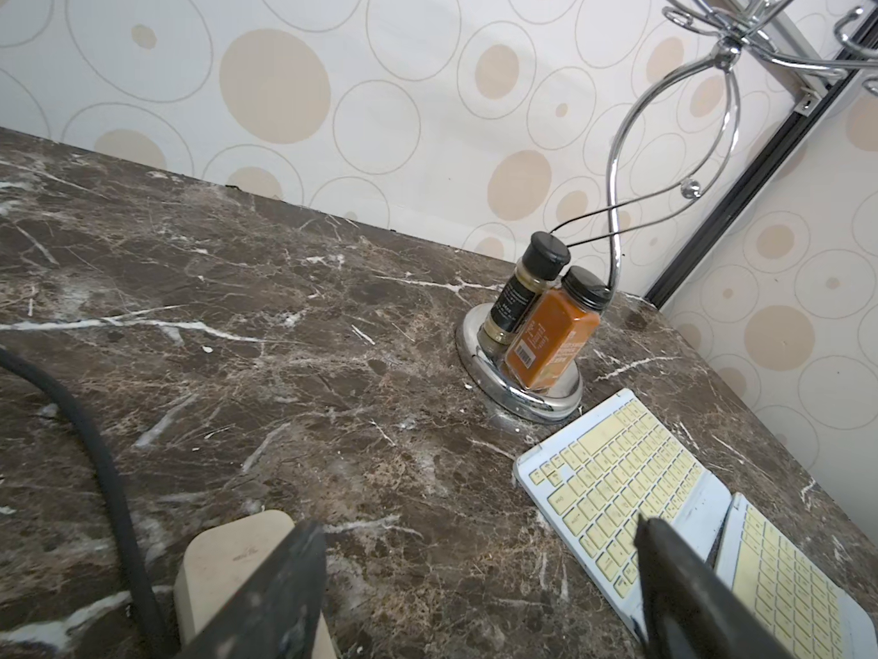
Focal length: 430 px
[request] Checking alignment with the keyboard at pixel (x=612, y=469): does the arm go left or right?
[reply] right
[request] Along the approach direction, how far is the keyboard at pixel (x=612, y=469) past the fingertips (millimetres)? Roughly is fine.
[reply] 228
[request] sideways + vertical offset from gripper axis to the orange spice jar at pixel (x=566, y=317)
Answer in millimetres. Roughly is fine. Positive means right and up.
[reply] [74, -86]
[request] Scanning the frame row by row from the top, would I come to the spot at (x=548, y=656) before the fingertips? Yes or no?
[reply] no
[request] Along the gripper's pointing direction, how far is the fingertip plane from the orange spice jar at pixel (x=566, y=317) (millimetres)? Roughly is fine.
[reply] 250
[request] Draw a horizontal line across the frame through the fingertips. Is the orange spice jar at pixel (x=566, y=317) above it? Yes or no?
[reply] yes
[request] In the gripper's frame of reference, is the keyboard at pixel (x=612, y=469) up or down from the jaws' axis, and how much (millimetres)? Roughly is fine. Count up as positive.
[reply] -225
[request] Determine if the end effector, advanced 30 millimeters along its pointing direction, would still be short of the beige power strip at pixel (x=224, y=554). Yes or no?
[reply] yes
